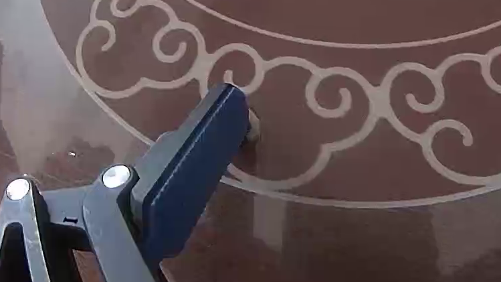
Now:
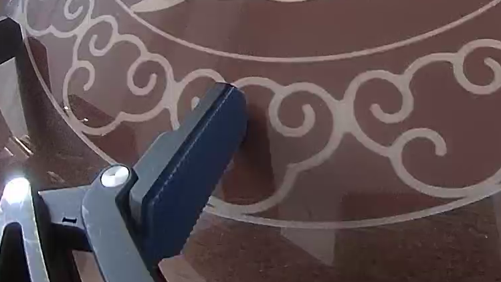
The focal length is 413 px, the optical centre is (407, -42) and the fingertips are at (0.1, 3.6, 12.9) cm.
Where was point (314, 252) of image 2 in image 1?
[338, 231]
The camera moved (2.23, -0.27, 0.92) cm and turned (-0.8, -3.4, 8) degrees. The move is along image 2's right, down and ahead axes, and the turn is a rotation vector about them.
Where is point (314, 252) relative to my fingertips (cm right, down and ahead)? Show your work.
Match in image 1: (338, 231)
Lens distortion: too large to triangulate
Estimated depth ~ 8.6 cm
Right of the camera ~ -2.4 cm
Down from the camera ~ 7.7 cm
Offset = (right, down, depth) - fingertips = (-2.4, 7.7, 8.6) - (0.1, 3.6, 12.9) = (-2.5, 4.1, -4.3) cm
Between the fingers? no
